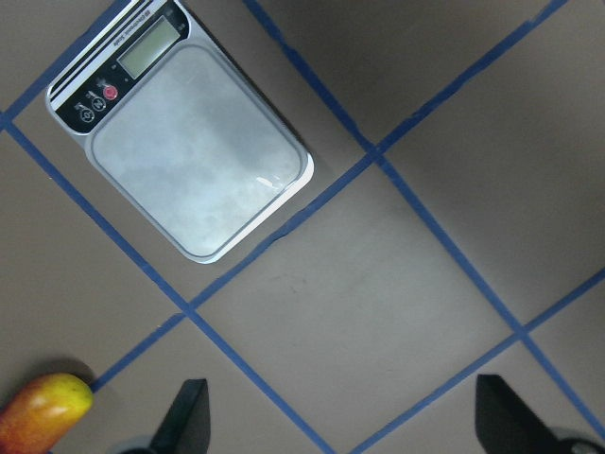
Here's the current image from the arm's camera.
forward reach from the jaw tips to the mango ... 23.2 centimetres.
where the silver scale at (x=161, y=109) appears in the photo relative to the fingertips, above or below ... Above.
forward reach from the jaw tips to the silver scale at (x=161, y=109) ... 21.4 centimetres.
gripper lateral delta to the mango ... Left: 25.5 centimetres.
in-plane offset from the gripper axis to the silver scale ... Left: 13.2 centimetres, up: 13.2 centimetres.
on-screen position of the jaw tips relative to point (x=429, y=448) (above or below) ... Above.
